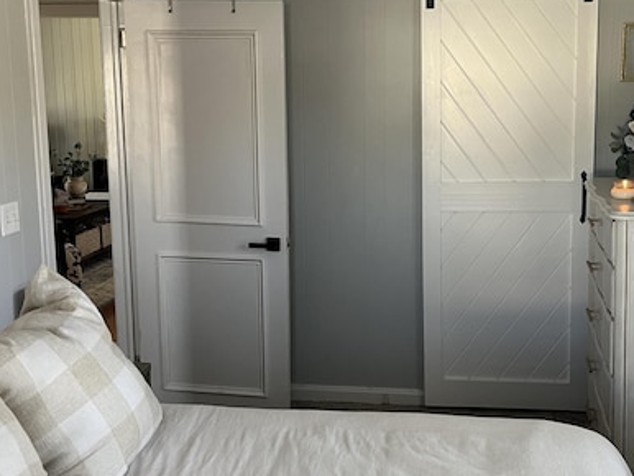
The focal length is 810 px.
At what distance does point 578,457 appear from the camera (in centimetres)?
201

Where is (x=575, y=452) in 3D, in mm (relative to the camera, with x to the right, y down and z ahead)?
(656, 543, 2034)

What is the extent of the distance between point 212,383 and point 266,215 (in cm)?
88

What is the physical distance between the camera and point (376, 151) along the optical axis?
387 centimetres

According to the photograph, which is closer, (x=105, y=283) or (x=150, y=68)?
(x=150, y=68)

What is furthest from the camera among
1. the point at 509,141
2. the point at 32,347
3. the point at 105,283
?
the point at 105,283

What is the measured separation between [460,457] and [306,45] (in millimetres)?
2354

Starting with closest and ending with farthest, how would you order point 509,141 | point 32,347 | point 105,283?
point 32,347 < point 509,141 < point 105,283

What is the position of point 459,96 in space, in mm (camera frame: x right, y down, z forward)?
(647, -647, 3636)

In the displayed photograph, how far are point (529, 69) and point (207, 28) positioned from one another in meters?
1.46

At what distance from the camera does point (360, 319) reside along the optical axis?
4.05 m

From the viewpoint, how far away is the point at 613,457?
2.06 meters

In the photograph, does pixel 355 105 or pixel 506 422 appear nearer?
pixel 506 422

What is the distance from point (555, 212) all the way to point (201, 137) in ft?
5.50

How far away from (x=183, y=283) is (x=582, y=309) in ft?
6.19

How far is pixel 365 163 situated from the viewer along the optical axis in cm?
389

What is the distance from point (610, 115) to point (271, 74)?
1545mm

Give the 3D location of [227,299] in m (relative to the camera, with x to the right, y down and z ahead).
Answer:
(-0.42, 0.29, 3.90)

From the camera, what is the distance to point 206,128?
12.4ft

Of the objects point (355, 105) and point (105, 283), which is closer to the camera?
point (355, 105)

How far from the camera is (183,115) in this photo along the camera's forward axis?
3.77m

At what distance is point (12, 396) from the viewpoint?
5.93 ft

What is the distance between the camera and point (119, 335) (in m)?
3.96
